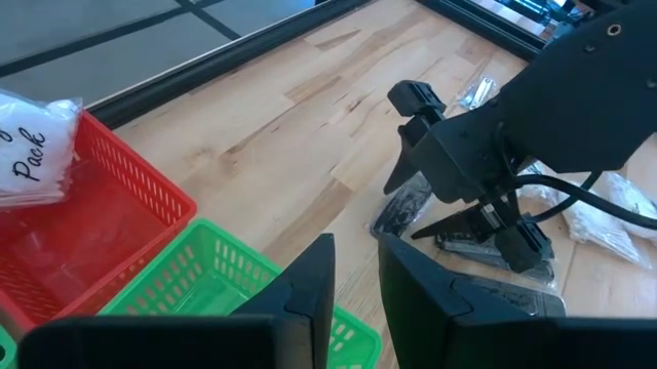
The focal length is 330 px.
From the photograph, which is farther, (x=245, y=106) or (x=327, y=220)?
(x=245, y=106)

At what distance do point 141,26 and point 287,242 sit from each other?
79.31 inches

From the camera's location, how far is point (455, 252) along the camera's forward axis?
1.080ft

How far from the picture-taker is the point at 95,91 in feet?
4.829

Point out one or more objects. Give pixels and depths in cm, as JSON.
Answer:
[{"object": "white packet", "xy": [31, 149], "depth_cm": 22.6}]

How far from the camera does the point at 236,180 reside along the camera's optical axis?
1.076 ft

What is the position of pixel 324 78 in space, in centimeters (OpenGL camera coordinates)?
(-0.8, 14.8, -45.0)

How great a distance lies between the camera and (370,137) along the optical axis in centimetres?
40.1

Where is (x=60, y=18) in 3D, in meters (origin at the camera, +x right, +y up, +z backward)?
(-1.396, 0.872, -1.699)

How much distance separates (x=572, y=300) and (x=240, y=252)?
322 mm

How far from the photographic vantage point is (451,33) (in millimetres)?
601

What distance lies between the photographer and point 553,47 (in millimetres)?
154

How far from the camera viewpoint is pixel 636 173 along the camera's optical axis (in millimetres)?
467

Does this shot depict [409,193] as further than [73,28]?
No

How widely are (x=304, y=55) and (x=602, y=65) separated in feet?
1.262

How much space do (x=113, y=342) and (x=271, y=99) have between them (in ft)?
1.291

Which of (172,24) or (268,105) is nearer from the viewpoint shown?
(268,105)

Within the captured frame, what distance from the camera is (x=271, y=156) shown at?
1.164ft
